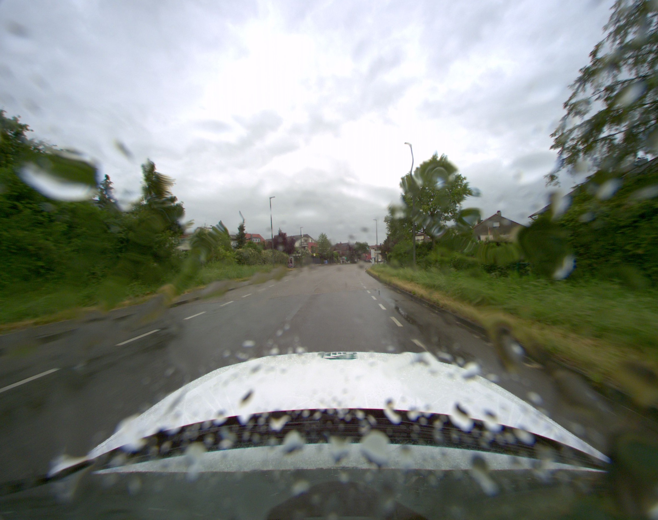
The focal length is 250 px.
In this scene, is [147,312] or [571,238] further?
[571,238]

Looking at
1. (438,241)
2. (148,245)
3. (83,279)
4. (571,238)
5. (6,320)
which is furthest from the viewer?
(438,241)

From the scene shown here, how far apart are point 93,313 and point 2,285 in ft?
8.27

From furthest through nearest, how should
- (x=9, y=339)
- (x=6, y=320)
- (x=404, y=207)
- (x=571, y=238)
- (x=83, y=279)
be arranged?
(x=404, y=207) > (x=83, y=279) > (x=571, y=238) > (x=6, y=320) > (x=9, y=339)

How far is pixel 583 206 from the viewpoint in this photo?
25.8ft

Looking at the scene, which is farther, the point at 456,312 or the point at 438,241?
the point at 438,241

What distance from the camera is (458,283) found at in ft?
23.0

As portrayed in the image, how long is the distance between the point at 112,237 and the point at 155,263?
6.21 feet

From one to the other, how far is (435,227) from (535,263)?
1993cm

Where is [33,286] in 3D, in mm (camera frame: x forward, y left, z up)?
(7771, 9474, -854)

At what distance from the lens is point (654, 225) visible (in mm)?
5923

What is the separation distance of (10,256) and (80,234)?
2378 mm

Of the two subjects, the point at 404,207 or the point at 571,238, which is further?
the point at 404,207

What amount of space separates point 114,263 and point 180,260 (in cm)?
449

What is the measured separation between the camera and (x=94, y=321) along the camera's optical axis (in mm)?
5843

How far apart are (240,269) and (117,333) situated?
1730 centimetres

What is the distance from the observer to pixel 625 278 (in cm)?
675

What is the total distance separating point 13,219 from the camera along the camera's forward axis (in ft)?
27.6

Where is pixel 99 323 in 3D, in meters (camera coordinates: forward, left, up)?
(5.81, 5.51, -1.51)

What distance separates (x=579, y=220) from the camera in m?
7.69

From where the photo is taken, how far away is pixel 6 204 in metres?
8.43

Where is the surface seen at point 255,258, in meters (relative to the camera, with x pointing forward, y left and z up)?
(29.92, 9.48, 0.05)

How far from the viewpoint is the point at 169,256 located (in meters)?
13.5
